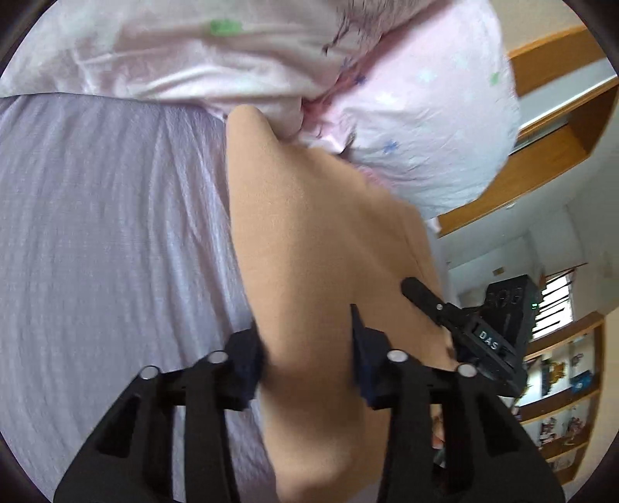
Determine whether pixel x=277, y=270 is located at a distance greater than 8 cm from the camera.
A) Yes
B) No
A
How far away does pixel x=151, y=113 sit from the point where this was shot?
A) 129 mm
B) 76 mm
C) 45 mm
A
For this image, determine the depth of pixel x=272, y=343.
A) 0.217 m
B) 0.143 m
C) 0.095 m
C
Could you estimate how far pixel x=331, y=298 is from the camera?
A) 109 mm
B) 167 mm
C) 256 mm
A
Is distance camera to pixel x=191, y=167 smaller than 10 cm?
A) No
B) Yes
A
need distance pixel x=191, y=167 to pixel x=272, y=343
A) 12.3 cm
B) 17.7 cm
A
